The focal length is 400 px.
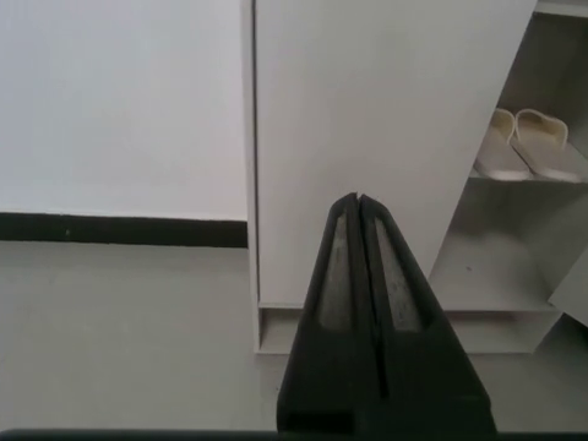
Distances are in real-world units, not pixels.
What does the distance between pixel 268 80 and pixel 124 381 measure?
1.593ft

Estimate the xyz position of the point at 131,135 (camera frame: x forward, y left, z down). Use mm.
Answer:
(641, 251, -132)

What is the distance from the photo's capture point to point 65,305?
0.677 m

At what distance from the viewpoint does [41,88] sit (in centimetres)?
60.0

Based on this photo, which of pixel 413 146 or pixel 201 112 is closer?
pixel 413 146

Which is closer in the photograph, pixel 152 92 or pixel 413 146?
pixel 413 146

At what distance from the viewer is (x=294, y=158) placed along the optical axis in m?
0.377

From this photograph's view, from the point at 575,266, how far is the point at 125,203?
0.713 m

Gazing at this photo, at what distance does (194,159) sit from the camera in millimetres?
667

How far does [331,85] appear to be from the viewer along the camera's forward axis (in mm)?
333

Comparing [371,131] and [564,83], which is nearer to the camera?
[371,131]

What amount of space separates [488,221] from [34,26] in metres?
0.746

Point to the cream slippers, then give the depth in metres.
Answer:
[529,140], 0.520 metres

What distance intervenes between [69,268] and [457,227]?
685 mm

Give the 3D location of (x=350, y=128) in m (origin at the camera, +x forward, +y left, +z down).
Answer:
(0.359, -0.051, -0.084)

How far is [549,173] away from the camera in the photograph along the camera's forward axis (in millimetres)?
458

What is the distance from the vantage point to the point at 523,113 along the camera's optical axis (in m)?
0.522

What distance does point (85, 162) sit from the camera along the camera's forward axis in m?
0.672
